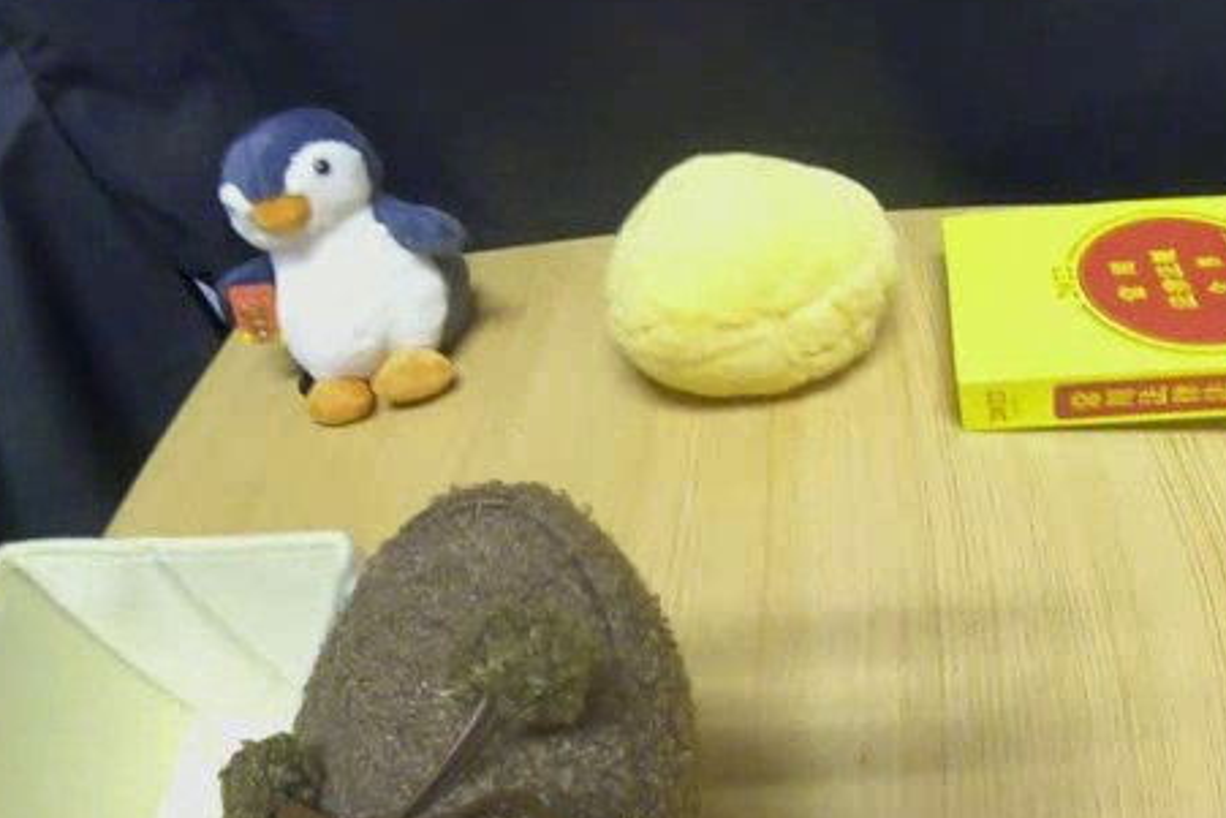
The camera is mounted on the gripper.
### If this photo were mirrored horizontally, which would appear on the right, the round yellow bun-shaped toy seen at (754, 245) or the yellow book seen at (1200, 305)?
the round yellow bun-shaped toy

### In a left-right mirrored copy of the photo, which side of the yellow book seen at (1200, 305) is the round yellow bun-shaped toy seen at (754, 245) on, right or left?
right

